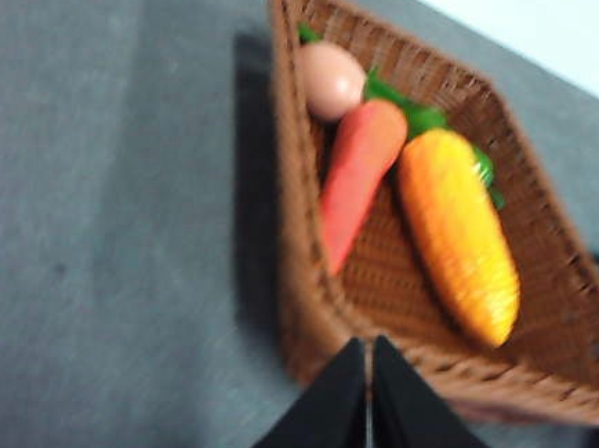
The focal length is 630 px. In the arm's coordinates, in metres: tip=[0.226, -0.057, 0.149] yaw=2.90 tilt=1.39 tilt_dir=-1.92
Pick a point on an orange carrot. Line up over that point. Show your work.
Orange carrot: pixel (373, 133)
Where the gripper would land: below the picture
Error right in the picture ≈ 0.033 m
Error up in the picture ≈ 0.233 m
Picture right, in the arm's axes = (cos(yaw), sin(yaw)) = (cos(2.90), sin(2.90)) = (-0.971, 0.239)
Picture up, in the arm's axes = (-sin(yaw), cos(yaw)) = (-0.239, -0.971)
Move = error right · picture right + error up · picture up = 0.033 · (-0.971, 0.239) + 0.233 · (-0.239, -0.971) = (-0.088, -0.218) m
New position = tip + move = (0.226, -0.057) + (-0.088, -0.218) = (0.138, -0.275) m
Distance to move = √((-0.088)² + (-0.218)²) = 0.235 m
Lined up before the move (within 0.02 m)? 0.235 ≥ 0.02, so no
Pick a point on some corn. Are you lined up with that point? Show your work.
Corn: pixel (449, 210)
Where the gripper would land: below the picture
Error right in the picture ≈ 0.084 m
Error up in the picture ≈ 0.196 m
Picture right, in the arm's axes = (cos(yaw), sin(yaw)) = (cos(2.90), sin(2.90)) = (-0.971, 0.239)
Picture up, in the arm's axes = (-sin(yaw), cos(yaw)) = (-0.239, -0.971)
Move = error right · picture right + error up · picture up = 0.084 · (-0.971, 0.239) + 0.196 · (-0.239, -0.971) = (-0.128, -0.170) m
New position = tip + move = (0.226, -0.057) + (-0.128, -0.170) = (0.098, -0.227) m
Distance to move = √((-0.128)² + (-0.170)²) = 0.213 m
Lined up (within 0.02 m)? 0.213 ≥ 0.02, so no
